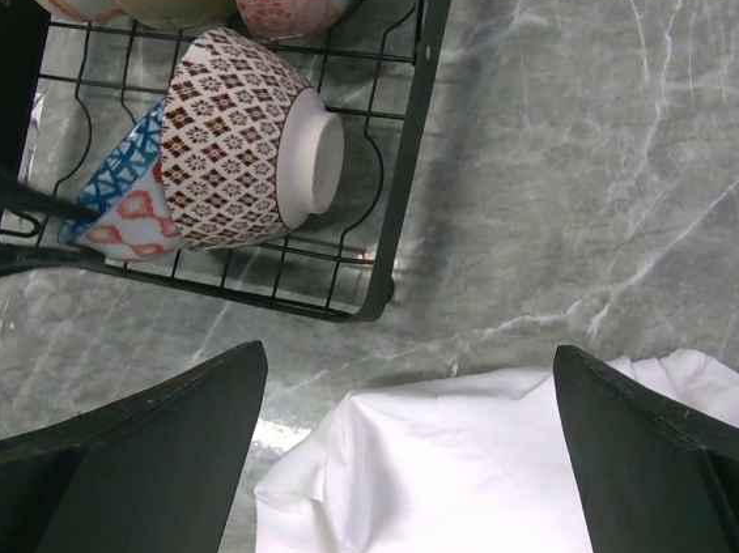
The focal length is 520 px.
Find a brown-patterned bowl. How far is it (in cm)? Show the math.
Pixel: (253, 145)
Opposite edges: (252, 42), (252, 242)
Size in pixels = 242 − 42 = 200 px
Physical size ≈ 9.9 cm
Distance from the camera = focal length × physical size ÷ size in pixels = 520 × 9.9 ÷ 200 = 25.7 cm
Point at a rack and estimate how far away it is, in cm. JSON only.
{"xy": [372, 67], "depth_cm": 34.0}
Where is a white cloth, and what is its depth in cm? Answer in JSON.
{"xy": [430, 497], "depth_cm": 30.7}
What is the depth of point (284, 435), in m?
0.338
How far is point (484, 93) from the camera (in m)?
0.328
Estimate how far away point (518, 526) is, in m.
0.296
